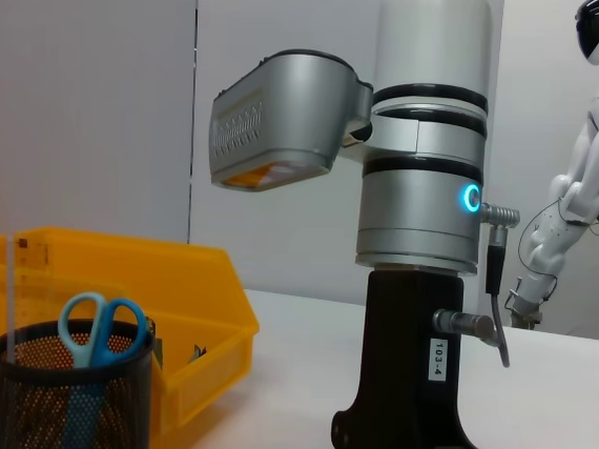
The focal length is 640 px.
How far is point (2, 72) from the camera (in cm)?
56.5
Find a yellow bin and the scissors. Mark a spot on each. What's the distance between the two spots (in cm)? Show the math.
Yellow bin: at (187, 288), depth ≈ 52.3 cm
Scissors: at (94, 354), depth ≈ 34.7 cm
Difference across the image ≈ 2.1 cm
Depth difference = 52.3 - 34.7 = 17.6 cm
Distance = √(difference across the image² + depth difference²) = √(2.1² + 17.6²) = 17.7 cm
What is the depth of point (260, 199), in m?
0.86
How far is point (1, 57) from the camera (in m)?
0.56
